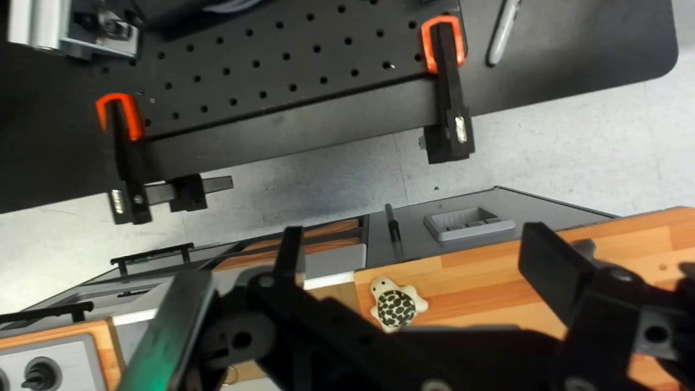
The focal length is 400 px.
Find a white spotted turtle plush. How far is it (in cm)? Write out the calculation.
Location: (399, 302)
Endpoints: (374, 316), (411, 285)
Apparent size = √((411 − 374)² + (316 − 285)²) = 48 px
Actual size ≈ 5.8 cm
Depth = focal length × actual size / apparent size = 400 × 5.8 / 48 = 48.3 cm
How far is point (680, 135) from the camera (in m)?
1.014
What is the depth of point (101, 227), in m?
1.171
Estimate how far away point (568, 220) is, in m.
0.545
